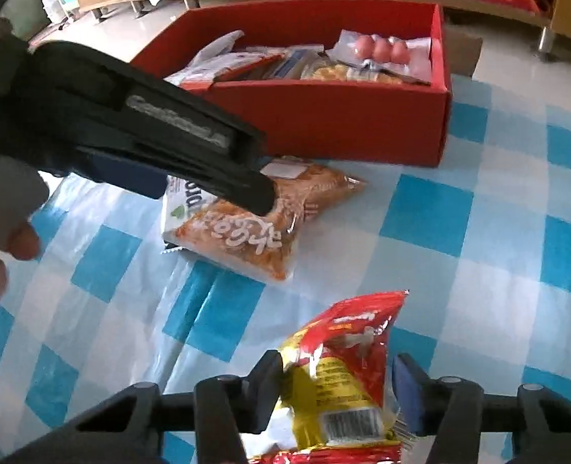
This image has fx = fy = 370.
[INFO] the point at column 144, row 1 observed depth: 134.2 centimeters.
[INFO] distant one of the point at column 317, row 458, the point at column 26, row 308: The point at column 26, row 308.
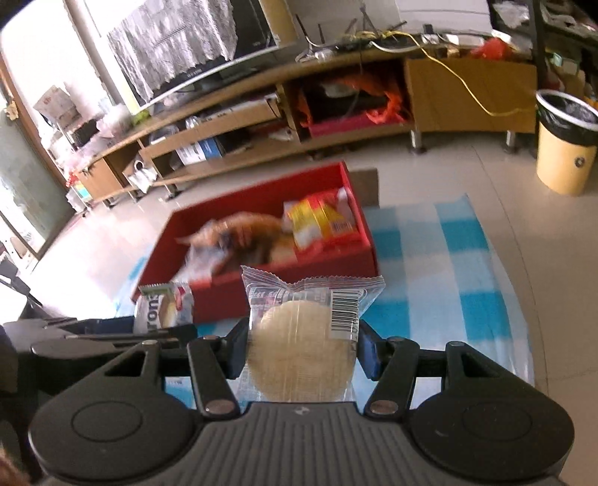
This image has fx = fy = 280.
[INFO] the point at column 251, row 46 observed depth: 80.2 centimeters.
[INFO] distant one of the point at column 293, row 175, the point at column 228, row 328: The point at column 293, row 175.
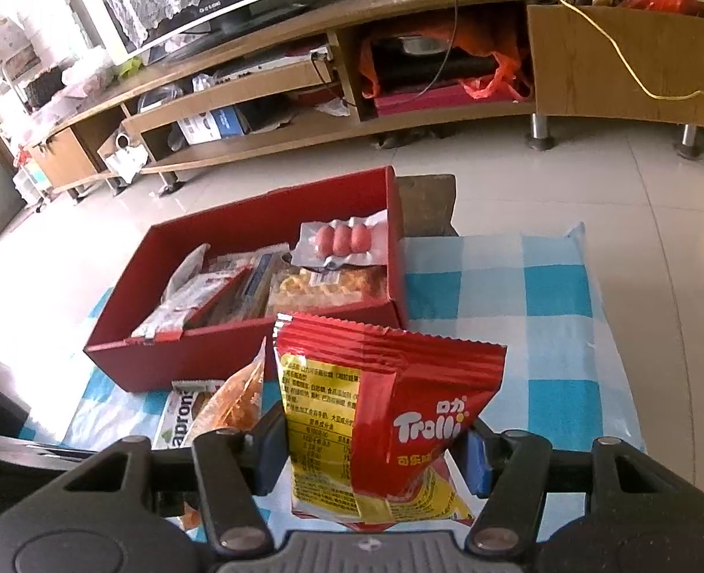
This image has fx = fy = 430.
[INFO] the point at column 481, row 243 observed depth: 38.7 centimeters.
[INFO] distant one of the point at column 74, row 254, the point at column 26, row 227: The point at column 26, row 227.
